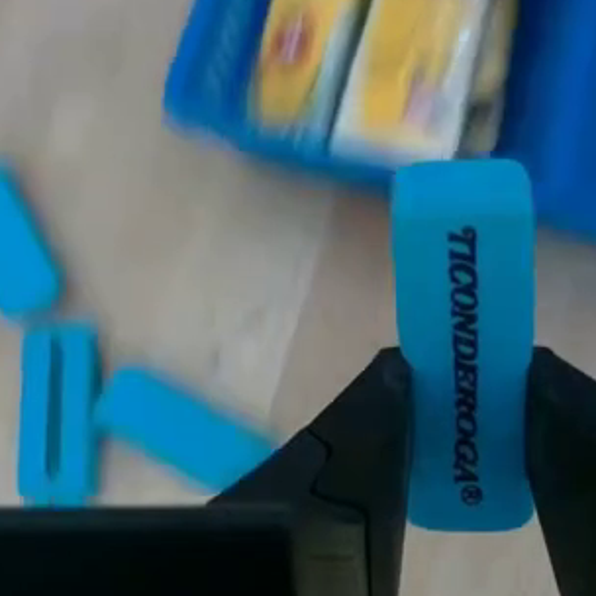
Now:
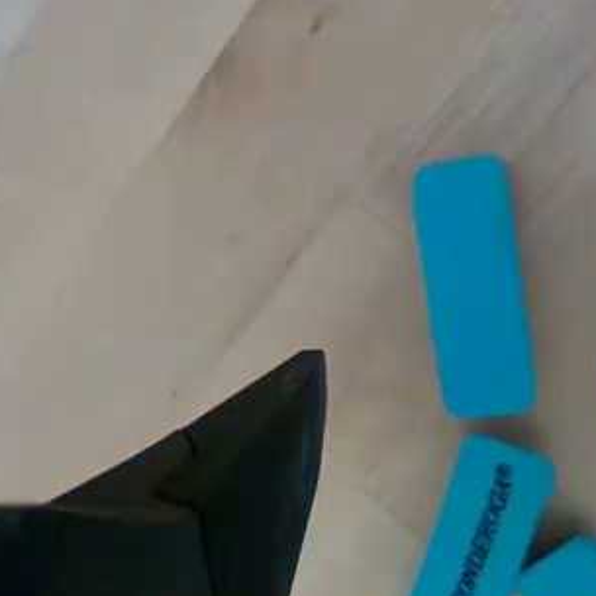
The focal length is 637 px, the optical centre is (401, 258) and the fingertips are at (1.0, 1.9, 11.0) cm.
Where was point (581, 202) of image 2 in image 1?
[67, 176]
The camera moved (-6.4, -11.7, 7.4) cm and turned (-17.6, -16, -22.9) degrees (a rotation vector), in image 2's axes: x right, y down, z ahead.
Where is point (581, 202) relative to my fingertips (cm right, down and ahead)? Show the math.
Same point in image 1: (67, 176)
Lens distortion: small
Without the rotation = (67, 176) rotated by (17.6, 16, 22.9) degrees = (338, -112)
Parallax in y = -112 − 202 = -314 px
Pixels from centre = -112 − 258 = -370 px
Depth = (focal length × move down − pixels from centre × move ahead) ÷ parallax = (637 × (-11.7) − (-370) × 7.4) ÷ (-314) = (-7452.9 − (-2738)) ÷ (-314) = -4714.9 ÷ (-314) = 15.0 cm
Right of the camera = (x − centre x) × depth ÷ focal length = (581 − 401) × 15.0 ÷ 637 = 4.2 cm
Down from the camera = (y − centre y) × depth ÷ focal length = (202 − 258) × 15.0 ÷ 637 = -1.3 cm
From the fingertips = (right, down, depth) − fingertips = (4.2, -1.3, 15.0) − (1.0, 1.9, 11.0) = (3.2, -3.2, 4.0) cm
Between the fingers? no
